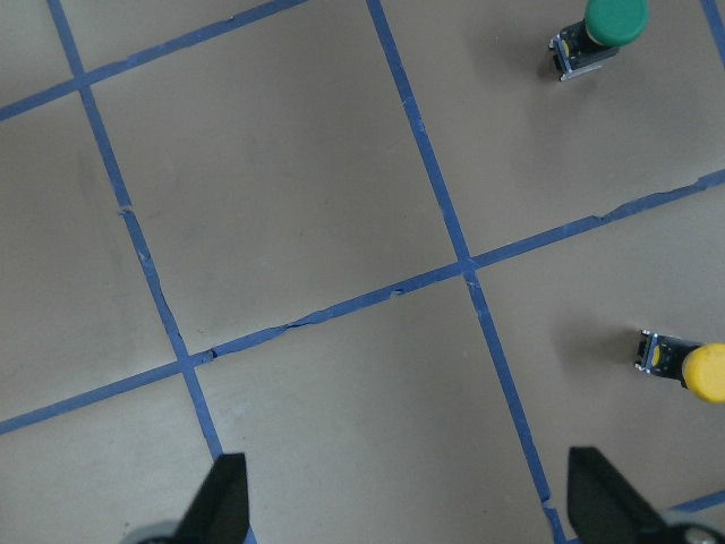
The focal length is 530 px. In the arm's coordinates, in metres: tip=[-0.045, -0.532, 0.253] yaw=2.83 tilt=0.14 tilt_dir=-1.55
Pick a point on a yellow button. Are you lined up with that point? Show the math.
Yellow button: pixel (704, 367)
Where the gripper would land: (396, 349)
Error right in the image ~ 0.194 m
Error up in the image ~ -0.005 m
Image right, in the arm's axes = (cos(yaw), sin(yaw)) = (cos(2.83), sin(2.83)) = (-0.952, 0.307)
Image up, in the arm's axes = (-sin(yaw), cos(yaw)) = (-0.307, -0.952)
Move = error right * image right + error up * image up = 0.194 * (-0.952, 0.307) + (-0.005) * (-0.307, -0.952) = (-0.183, 0.064) m
Target = tip + move = (-0.045, -0.532) + (-0.183, 0.064) = (-0.228, -0.468) m
Length of the move = sqrt((-0.183)**2 + 0.064**2) = 0.194 m
Lined up (within 0.02 m)? 0.194 >= 0.02, so no
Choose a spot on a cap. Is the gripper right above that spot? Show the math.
Cap: pixel (615, 22)
Where the gripper would land: (396, 349)
Error right in the image ~ 0.140 m
Error up in the image ~ 0.212 m
Image right, in the arm's axes = (cos(yaw), sin(yaw)) = (cos(2.83), sin(2.83)) = (-0.952, 0.307)
Image up, in the arm's axes = (-sin(yaw), cos(yaw)) = (-0.307, -0.952)
Move = error right * image right + error up * image up = 0.140 * (-0.952, 0.307) + 0.212 * (-0.307, -0.952) = (-0.198, -0.159) m
Target = tip + move = (-0.045, -0.532) + (-0.198, -0.159) = (-0.243, -0.691) m
Length of the move = sqrt((-0.198)**2 + (-0.159)**2) = 0.254 m
Lined up (within 0.02 m)? 0.254 >= 0.02, so no
